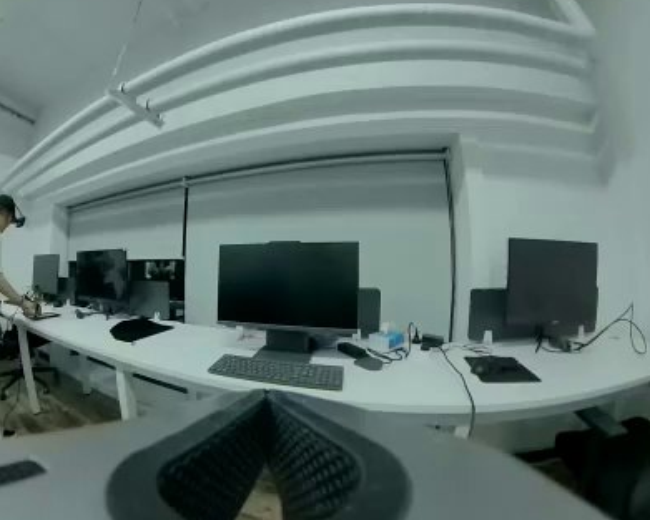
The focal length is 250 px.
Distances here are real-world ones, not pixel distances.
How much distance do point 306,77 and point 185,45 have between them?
1.12 meters

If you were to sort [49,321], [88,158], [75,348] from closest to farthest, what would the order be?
1. [75,348]
2. [49,321]
3. [88,158]

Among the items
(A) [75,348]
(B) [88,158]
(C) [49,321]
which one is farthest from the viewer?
(B) [88,158]

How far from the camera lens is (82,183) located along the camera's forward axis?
1.70m

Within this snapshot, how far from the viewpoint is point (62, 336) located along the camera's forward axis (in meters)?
0.79

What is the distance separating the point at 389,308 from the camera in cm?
147.4

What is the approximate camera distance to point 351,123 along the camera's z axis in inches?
52.46

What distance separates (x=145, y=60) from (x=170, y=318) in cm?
216.9

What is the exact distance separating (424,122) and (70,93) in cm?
370.1

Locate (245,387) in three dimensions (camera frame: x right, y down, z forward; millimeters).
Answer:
(-219, 374, 655)

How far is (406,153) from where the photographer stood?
1.47m

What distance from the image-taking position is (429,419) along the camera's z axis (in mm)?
590

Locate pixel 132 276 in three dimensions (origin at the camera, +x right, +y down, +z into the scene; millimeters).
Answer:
(-1619, 139, 1734)

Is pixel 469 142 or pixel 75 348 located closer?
pixel 75 348

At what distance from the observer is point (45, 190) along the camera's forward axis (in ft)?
5.80

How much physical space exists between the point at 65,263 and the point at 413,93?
358.2 centimetres

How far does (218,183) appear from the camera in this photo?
1670 mm

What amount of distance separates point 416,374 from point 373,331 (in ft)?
1.33

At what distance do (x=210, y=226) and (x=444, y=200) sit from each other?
153.4 cm

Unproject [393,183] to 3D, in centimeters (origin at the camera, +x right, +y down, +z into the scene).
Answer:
(41.6, -45.4, 150.5)

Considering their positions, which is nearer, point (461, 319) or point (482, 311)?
point (482, 311)

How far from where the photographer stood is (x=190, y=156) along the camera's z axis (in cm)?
148.1

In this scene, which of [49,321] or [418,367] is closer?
[418,367]
